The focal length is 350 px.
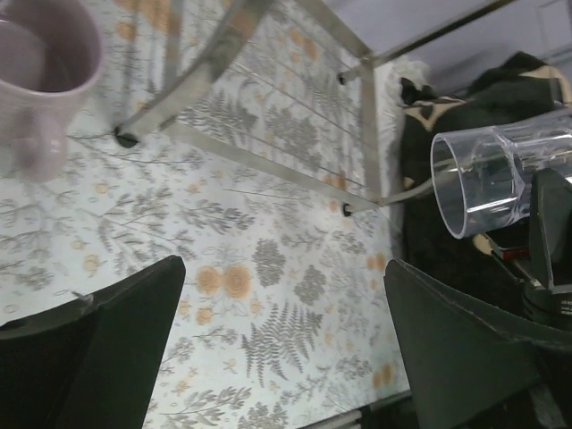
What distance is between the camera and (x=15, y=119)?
227 millimetres

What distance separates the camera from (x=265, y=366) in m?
0.421

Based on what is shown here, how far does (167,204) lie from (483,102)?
63.7 centimetres

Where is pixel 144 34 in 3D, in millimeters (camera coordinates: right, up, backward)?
(-152, 196, -364)

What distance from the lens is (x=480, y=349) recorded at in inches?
2.91

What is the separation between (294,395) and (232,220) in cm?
24.3

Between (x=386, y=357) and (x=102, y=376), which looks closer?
(x=102, y=376)

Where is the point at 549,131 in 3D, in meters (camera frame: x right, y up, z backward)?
(0.178, 0.060, -0.234)

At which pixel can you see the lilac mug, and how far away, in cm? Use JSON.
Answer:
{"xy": [40, 63], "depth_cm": 28.0}

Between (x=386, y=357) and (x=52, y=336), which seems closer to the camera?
(x=52, y=336)

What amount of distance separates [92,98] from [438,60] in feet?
2.652

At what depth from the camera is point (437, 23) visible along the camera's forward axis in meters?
0.725

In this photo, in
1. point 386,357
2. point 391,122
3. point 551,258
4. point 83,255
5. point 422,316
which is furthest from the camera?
point 391,122

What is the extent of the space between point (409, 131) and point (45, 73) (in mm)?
655

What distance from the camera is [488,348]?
7.1 centimetres

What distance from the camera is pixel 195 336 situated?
1.172ft

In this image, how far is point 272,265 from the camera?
17.90 inches

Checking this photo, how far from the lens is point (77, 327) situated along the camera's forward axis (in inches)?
2.98
